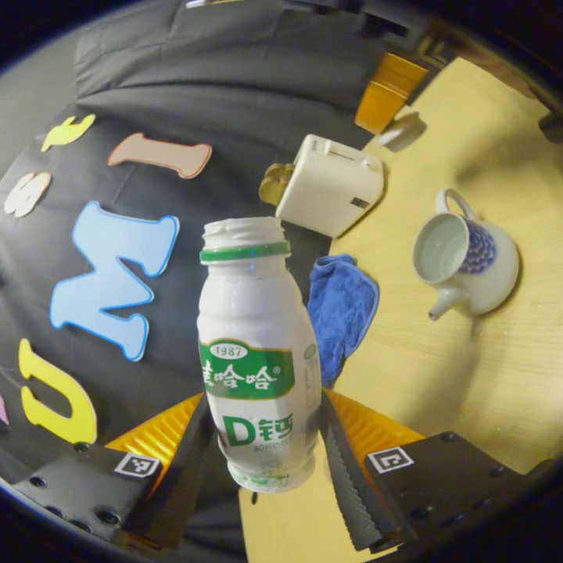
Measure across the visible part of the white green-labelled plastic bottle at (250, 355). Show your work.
Real size ~ 5.1 cm
Edge pixels: (200, 359), (317, 350)
Apparent size = sqrt((317 - 200)**2 + (359 - 350)**2) = 117 px
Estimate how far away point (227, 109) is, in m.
0.633
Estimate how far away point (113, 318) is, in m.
0.531
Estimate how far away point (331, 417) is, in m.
0.105
